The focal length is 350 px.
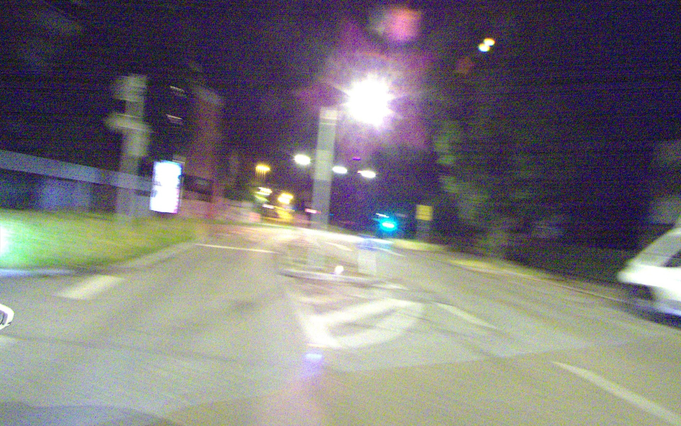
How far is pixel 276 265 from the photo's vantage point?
10.0 m

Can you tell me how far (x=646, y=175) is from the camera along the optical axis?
20.2 meters

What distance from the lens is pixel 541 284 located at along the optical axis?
12.5 m

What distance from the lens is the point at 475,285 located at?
34.1 ft

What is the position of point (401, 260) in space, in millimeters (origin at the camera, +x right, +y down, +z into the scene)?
(2684, 1652, 15874)

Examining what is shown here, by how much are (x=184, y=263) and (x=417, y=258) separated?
12.0 m

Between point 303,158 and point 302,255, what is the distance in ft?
98.8

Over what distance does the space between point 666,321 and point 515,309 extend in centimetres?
396

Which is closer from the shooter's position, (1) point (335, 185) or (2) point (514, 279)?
(2) point (514, 279)

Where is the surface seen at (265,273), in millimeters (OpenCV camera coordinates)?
(-1845, 1191, 8469)

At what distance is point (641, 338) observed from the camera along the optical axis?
6310mm

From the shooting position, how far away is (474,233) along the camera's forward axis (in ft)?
92.6

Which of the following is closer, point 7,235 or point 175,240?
point 7,235

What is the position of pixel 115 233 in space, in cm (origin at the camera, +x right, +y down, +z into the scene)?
(-471, 22, 729)

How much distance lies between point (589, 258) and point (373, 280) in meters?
12.2

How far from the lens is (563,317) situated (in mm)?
7148

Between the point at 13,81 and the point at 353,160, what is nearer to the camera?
the point at 13,81

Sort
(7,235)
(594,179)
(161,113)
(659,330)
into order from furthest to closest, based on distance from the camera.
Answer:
(594,179)
(161,113)
(659,330)
(7,235)

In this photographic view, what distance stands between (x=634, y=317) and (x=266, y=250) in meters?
11.2

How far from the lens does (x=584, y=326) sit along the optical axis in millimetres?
6653

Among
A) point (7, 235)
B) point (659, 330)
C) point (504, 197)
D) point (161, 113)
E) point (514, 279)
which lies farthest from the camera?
point (161, 113)

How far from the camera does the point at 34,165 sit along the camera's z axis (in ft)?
75.3

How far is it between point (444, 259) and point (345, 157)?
62.3 meters
